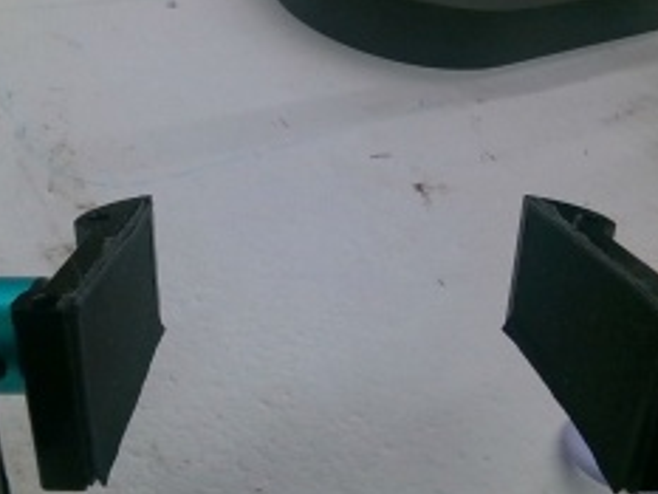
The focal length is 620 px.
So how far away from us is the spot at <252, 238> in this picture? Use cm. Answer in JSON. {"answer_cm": 19.0}
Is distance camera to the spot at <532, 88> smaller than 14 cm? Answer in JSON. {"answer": false}
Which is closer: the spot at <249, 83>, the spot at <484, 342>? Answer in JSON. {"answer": "spot at <484, 342>"}
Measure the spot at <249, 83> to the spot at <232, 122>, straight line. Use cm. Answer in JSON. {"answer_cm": 2.9}
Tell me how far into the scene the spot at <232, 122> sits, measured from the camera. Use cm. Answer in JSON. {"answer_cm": 23.0}
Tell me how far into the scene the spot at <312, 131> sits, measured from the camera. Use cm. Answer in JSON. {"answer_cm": 23.6}
